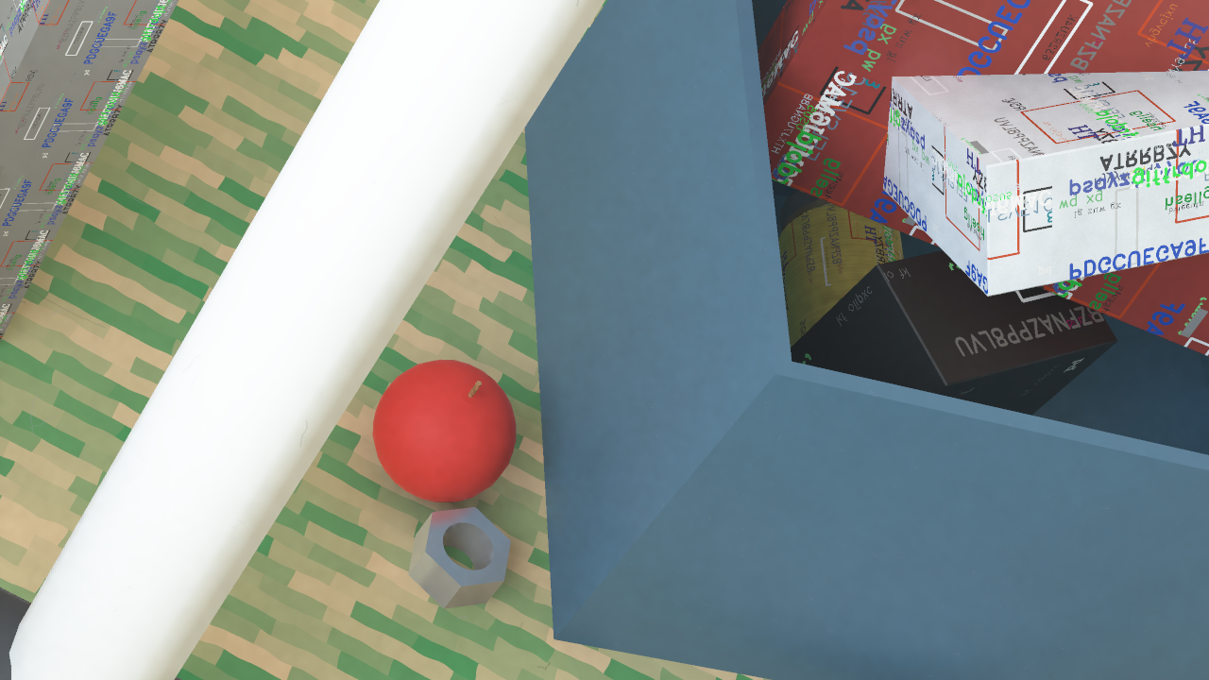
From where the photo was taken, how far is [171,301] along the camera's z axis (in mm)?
1536

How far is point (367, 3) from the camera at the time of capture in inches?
66.81

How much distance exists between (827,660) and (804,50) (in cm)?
28.3

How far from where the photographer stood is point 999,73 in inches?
58.42

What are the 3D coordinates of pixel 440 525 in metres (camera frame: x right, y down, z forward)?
(-0.073, 0.083, 1.504)

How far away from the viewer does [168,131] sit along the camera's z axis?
5.226ft

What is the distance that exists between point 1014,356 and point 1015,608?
115 millimetres

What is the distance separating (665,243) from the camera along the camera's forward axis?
149.6 cm

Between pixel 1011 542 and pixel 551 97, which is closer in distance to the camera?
pixel 1011 542

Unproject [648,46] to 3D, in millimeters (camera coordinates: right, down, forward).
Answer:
(20, -136, 1563)

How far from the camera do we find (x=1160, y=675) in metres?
1.580

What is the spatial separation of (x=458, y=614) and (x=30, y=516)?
7.77 inches

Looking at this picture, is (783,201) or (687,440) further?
(783,201)

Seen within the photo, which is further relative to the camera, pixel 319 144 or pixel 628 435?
pixel 628 435

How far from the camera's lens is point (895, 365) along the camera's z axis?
1.525m

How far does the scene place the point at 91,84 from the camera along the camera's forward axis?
1332 mm

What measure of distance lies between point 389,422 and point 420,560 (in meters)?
0.063
